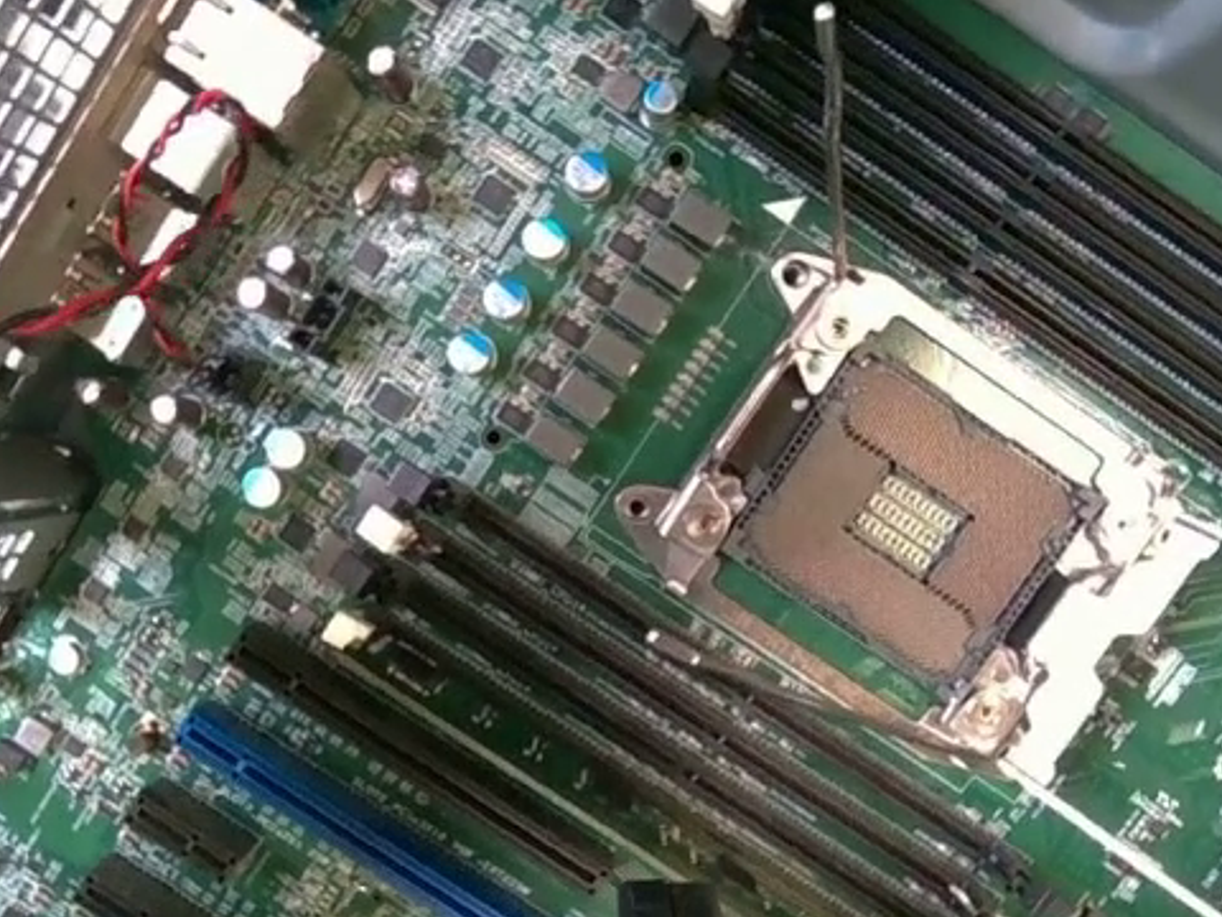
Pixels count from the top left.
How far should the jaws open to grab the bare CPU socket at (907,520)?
5.8 cm
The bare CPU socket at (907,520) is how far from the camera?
20.5 cm
